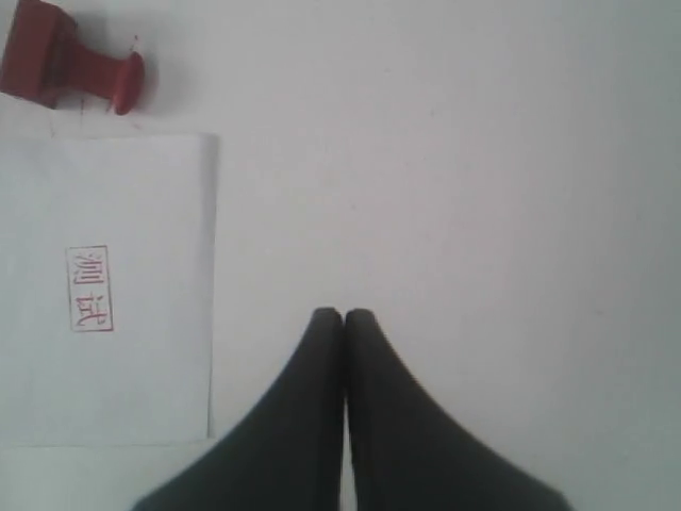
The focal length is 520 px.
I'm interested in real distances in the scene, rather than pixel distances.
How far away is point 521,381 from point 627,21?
177 millimetres

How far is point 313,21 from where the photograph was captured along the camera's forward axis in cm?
24.8

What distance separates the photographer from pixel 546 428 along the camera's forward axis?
0.249 metres

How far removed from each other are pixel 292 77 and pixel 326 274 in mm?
95

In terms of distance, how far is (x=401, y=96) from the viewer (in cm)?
24.9

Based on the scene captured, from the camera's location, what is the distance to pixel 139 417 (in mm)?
247

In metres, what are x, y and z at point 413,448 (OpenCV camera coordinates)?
(0.010, 0.028, 0.069)

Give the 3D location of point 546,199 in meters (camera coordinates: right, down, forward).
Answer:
(0.098, -0.016, 0.250)

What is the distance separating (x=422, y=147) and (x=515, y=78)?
5.4 centimetres

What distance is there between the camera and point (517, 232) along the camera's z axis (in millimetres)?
249

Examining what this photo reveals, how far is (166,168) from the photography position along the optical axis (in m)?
0.248

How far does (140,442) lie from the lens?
247 mm

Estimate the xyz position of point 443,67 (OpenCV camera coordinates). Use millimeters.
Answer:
(49, -79, 249)

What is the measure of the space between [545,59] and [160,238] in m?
0.200

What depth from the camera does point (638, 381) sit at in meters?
0.249

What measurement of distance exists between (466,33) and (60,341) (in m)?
0.239

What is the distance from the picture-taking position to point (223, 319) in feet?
0.815

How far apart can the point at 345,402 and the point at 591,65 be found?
0.702 feet
